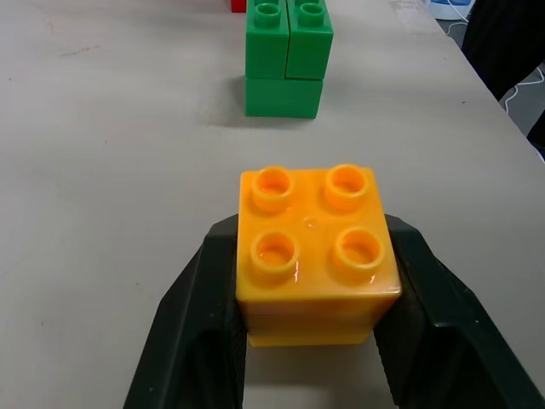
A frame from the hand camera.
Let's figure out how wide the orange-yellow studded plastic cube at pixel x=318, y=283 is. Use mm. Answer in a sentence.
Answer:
The width of the orange-yellow studded plastic cube at pixel x=318, y=283 is 32 mm.
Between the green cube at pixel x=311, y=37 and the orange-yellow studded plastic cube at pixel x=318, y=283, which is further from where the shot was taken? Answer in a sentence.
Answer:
Of the orange-yellow studded plastic cube at pixel x=318, y=283 and the green cube at pixel x=311, y=37, the camera is farther from the green cube.
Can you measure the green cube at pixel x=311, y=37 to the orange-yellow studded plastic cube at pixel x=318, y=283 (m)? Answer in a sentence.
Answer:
distance from the green cube at pixel x=311, y=37 to the orange-yellow studded plastic cube at pixel x=318, y=283 is roughly 0.092 m
